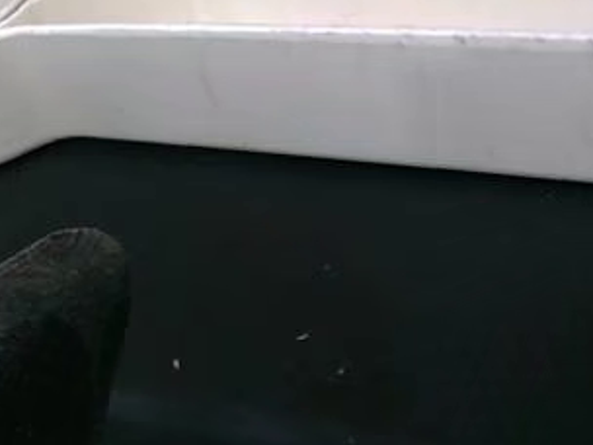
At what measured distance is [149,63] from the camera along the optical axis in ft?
0.673

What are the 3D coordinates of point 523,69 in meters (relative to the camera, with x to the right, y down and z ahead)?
(0.045, -0.031, 0.157)

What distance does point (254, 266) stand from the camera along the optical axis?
0.614 ft

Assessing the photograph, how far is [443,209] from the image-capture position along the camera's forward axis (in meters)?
0.183

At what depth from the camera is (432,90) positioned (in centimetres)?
17.2

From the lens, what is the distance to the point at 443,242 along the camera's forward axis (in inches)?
6.95

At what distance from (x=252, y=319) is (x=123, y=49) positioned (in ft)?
0.262

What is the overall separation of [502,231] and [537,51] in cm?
4.1

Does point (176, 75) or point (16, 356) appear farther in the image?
point (176, 75)

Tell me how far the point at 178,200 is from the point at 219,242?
0.024 metres

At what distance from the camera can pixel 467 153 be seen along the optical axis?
18.1 cm

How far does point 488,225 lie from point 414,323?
29 millimetres

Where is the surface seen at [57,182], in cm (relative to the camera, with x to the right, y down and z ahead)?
(-7.0, -1.2, 23.5)

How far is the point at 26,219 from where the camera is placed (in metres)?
0.225

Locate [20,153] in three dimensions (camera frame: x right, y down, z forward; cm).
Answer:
(-8.4, -2.1, 24.4)

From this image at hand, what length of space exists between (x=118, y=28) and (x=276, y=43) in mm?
46

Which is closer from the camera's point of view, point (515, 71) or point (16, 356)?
point (16, 356)

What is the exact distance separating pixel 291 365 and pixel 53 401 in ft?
0.303

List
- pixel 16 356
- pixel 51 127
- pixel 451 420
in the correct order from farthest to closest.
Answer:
pixel 51 127 > pixel 451 420 > pixel 16 356

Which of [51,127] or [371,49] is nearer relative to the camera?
[371,49]

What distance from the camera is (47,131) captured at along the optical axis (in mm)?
241

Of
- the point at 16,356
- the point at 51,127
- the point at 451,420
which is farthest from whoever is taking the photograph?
the point at 51,127

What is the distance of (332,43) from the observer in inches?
6.87
